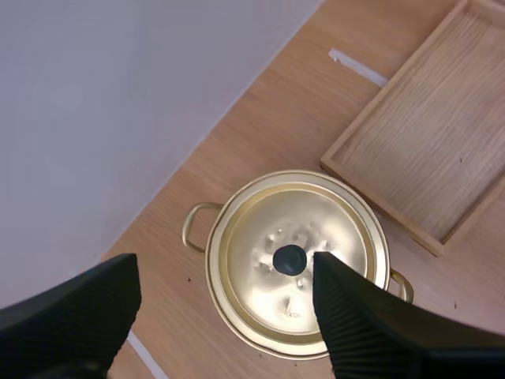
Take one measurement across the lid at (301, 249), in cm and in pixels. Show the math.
True size: about 17.0 cm
Edge pixels: (231, 327), (354, 192)
Size in pixels = sqrt((354 - 231)^2 + (327 - 192)^2) = 183 px
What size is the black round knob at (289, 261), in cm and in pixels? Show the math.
True size: about 2.5 cm
Edge pixels: (289, 245), (289, 275)
Size in pixels = 275 - 245 = 30 px
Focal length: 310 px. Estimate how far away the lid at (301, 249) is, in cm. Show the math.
Depth = focal length * true size / size in pixels = 310 * 17.0 / 183 = 28.8 cm
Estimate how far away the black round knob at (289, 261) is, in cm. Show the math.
Depth = focal length * true size / size in pixels = 310 * 2.5 / 30 = 25.8 cm
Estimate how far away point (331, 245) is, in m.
0.278
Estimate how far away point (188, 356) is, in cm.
35.9
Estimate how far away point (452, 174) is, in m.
0.326
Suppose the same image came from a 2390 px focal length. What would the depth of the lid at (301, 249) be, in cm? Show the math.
Depth = focal length * true size / size in pixels = 2390 * 17.0 / 183 = 222.0 cm
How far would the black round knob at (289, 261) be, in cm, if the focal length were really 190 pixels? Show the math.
Depth = focal length * true size / size in pixels = 190 * 2.5 / 30 = 15.8 cm
